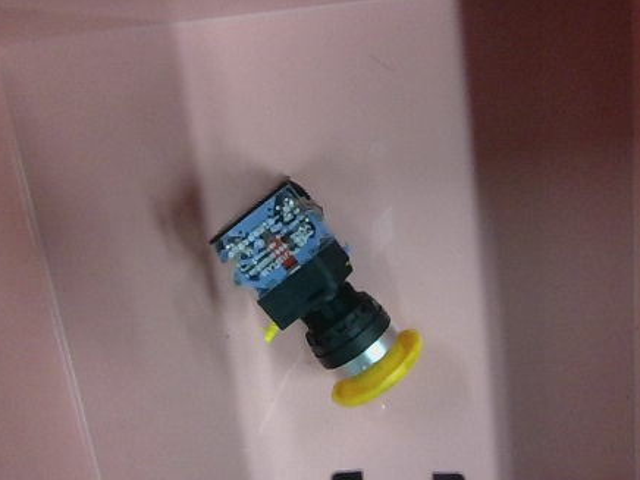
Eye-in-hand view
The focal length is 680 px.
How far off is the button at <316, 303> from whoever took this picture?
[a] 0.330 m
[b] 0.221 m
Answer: b
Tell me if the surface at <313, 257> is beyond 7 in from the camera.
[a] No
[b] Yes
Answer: b
